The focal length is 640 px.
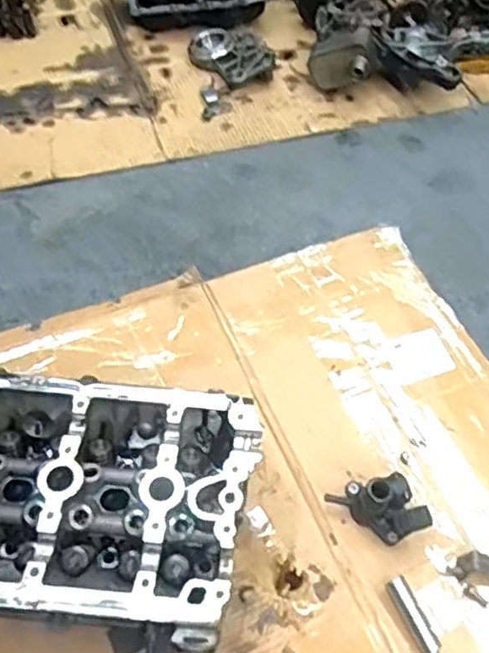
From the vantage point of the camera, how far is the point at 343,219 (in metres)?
0.977

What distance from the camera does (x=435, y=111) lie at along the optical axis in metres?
1.141

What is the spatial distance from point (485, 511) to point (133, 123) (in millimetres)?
794

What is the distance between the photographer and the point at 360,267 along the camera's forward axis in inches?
34.89

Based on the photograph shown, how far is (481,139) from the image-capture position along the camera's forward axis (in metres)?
1.102

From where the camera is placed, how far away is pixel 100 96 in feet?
3.605

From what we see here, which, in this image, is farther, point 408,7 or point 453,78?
point 408,7

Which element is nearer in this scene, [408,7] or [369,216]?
[369,216]

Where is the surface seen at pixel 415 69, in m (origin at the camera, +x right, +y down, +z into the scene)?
(0.299, -0.448, 1.101)

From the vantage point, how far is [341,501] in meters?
0.693

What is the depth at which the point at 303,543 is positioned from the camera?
68.9 centimetres

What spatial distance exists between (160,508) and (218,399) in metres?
0.116

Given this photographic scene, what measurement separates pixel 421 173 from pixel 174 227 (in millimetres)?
411

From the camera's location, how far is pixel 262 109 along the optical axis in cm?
111.3

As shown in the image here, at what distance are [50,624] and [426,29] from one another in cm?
110.5

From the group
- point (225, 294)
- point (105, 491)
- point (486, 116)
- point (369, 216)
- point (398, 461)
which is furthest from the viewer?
point (486, 116)

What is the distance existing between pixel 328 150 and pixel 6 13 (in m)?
0.616

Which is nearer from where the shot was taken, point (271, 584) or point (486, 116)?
point (271, 584)

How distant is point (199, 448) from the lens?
64.7 cm

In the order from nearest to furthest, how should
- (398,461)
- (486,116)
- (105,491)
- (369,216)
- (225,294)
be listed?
(105,491) < (398,461) < (225,294) < (369,216) < (486,116)

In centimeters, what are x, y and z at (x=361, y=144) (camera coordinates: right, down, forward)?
(20.0, -30.9, 107.9)

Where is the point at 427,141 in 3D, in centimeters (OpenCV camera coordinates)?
(31.5, -31.8, 108.9)

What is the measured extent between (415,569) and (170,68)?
3.008ft
